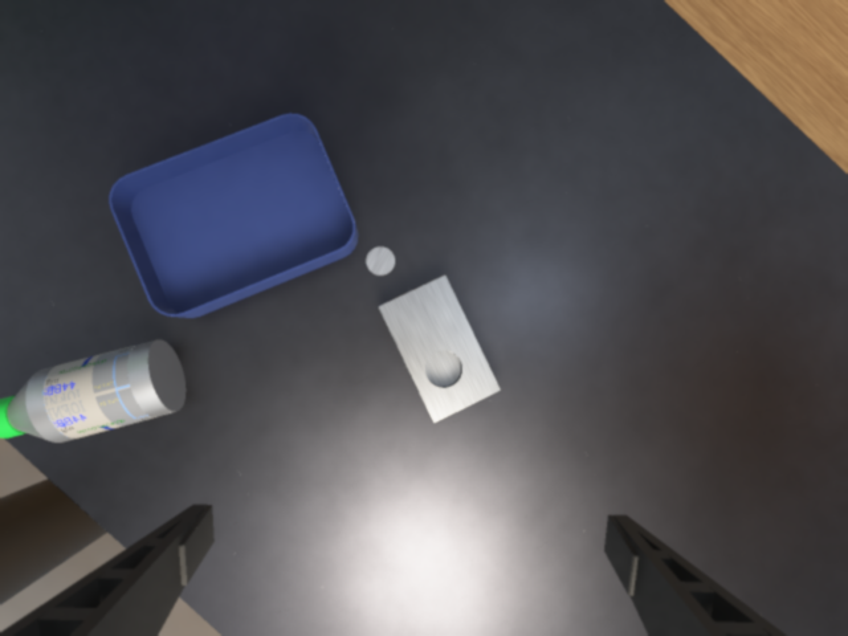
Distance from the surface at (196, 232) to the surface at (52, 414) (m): 0.172
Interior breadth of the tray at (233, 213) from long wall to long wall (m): 0.115
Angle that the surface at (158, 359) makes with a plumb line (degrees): 0
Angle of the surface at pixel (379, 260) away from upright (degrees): 90
